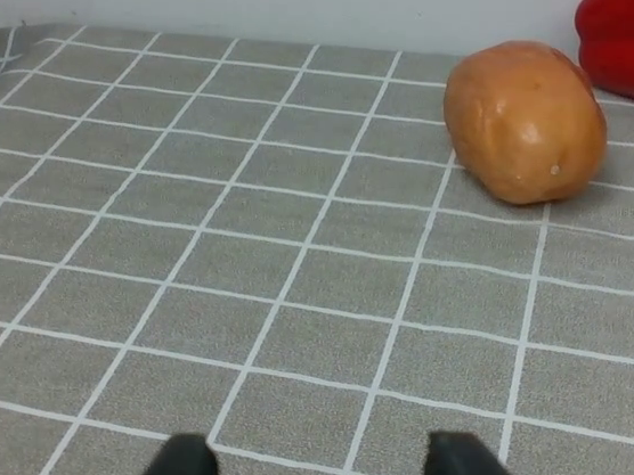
Query: Camera-to-surface at (45, 70) range, in centimeters? Tell me briefly.
Result: Close to 56.6 cm.
Query: Camera-to-surface at (177, 472) range, in centimeters? Tell me briefly.
Result: Close to 10.2 cm.
Query: Camera-to-surface at (59, 263) range, in centimeters? Tell me briefly.
Result: Close to 41.6 cm.
Query: Camera-to-surface at (307, 234) range, in centimeters? Tell me briefly.
Result: Close to 43.4 cm.
Query: Camera-to-surface at (376, 441) range, in centimeters? Tell me briefly.
Result: Close to 33.4 cm.
Query: Camera-to-surface at (99, 30) range, in centimeters? Tell me briefly.
Result: Close to 61.0 cm.
